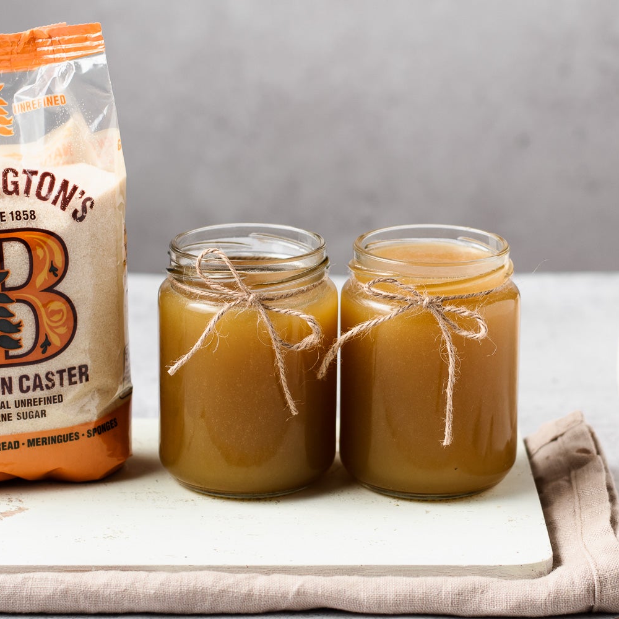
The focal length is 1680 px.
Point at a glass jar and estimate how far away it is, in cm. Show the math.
Pixel: (421, 359)
Opposite edges: (426, 497), (431, 225)
Apparent span = sqrt((431 - 426)**2 + (497 - 225)**2) = 272 px
True span ~ 11.3 cm
Distance from the camera = focal length * true span / apparent span = 1680 * 11.3 / 272 = 69.8 cm
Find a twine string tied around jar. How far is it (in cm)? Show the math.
Pixel: (435, 309)
Opposite edges: (353, 282), (482, 339)
Apparent span = sqrt((482 - 353)**2 + (339 - 282)**2) = 141 px
True span ~ 5.7 cm
Distance from the camera = focal length * true span / apparent span = 1680 * 5.7 / 141 = 67.9 cm
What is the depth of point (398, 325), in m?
0.68
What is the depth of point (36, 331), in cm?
69.6
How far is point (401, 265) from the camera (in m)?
0.68
